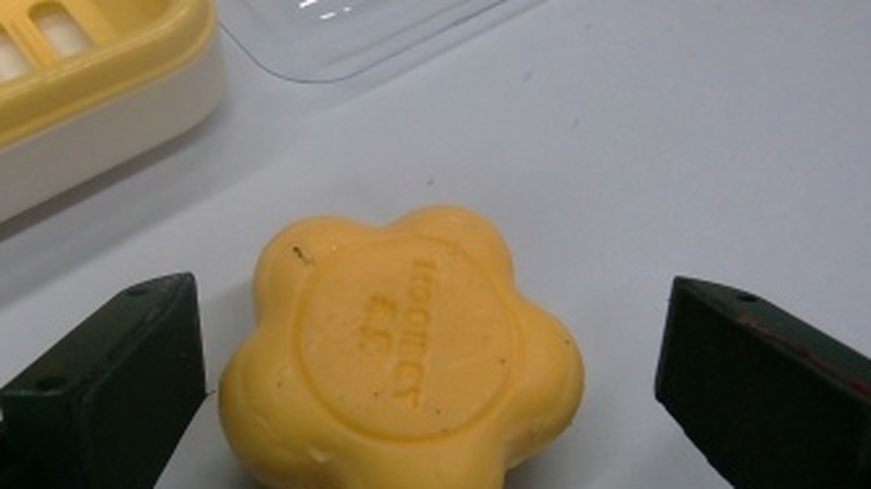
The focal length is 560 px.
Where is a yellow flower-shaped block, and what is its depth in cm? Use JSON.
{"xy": [404, 378], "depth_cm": 9.1}
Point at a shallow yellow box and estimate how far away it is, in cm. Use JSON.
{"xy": [42, 42], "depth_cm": 15.7}
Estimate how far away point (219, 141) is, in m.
0.155
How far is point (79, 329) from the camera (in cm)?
7.5
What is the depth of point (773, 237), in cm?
15.3
